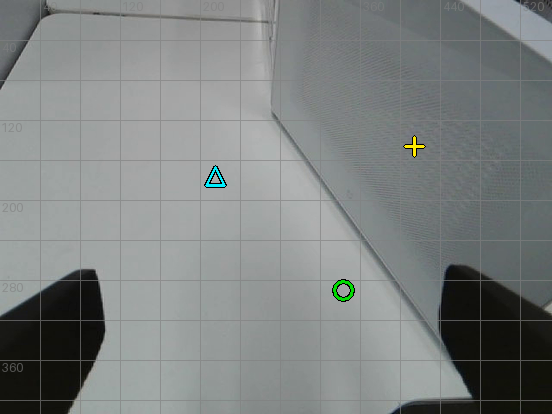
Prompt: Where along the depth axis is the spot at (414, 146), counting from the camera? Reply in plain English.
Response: The scene depth at the spot at (414, 146) is 32.3 cm.

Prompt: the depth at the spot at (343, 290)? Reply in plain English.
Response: Along the camera's viewing axis, the spot at (343, 290) is 39.9 cm out.

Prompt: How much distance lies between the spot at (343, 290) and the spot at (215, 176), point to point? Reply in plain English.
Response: The direct distance between the spot at (343, 290) and the spot at (215, 176) works out to 18.9 cm.

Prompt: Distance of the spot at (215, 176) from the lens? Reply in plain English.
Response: The camera sees the spot at (215, 176) at a depth of 48.0 cm.

